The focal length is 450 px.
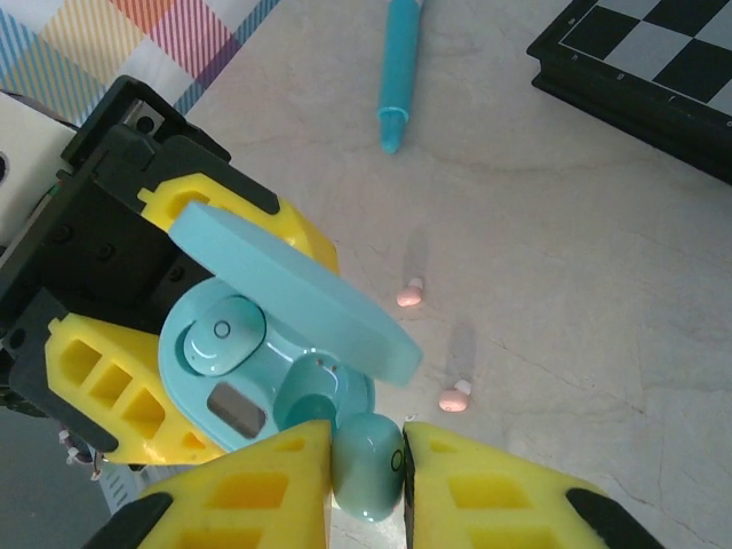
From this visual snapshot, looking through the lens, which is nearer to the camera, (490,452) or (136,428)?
(490,452)

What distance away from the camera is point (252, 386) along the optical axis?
0.357ft

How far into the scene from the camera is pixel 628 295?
1.042 feet

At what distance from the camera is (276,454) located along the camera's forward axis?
7.5 centimetres

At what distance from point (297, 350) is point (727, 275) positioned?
32.0cm

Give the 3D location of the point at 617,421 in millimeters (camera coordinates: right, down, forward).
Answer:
(171, 97, 297)

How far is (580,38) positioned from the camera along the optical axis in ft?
1.155

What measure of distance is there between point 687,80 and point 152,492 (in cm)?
38.9

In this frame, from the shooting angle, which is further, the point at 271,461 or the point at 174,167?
the point at 174,167

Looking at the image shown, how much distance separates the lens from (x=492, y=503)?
0.070 metres

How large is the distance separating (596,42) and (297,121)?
1.019 ft

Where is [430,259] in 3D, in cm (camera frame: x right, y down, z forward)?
(6.1, -1.5, 39.3)

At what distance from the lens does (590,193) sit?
13.82 inches

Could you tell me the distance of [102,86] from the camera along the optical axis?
23.49 inches

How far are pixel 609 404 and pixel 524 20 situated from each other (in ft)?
1.177

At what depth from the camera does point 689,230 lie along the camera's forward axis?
314 millimetres

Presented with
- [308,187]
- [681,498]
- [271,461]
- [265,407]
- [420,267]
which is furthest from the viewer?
[308,187]

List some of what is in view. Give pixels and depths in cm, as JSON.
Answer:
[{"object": "empty socket", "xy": [309, 389], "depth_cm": 10.6}]
